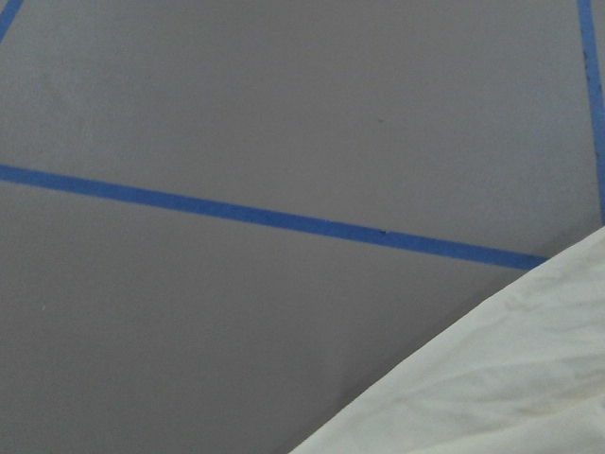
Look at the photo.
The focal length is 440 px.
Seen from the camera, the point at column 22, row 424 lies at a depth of 20.8 cm.
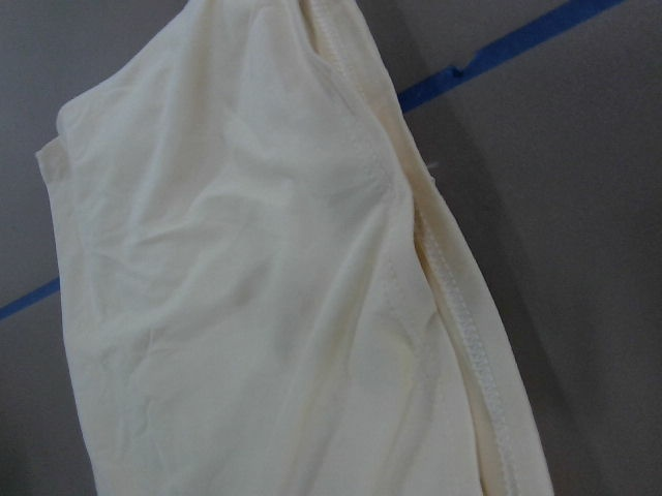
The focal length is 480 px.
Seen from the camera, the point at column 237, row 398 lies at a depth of 26.2 cm.
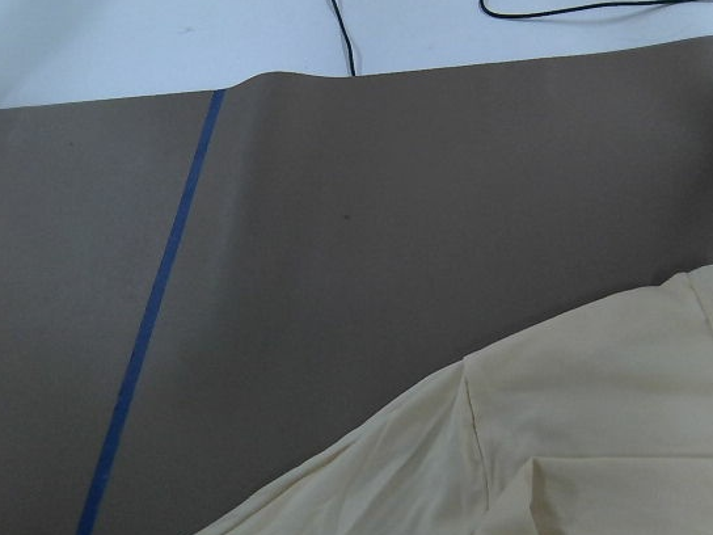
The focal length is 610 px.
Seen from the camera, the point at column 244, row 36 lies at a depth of 65.2 cm.
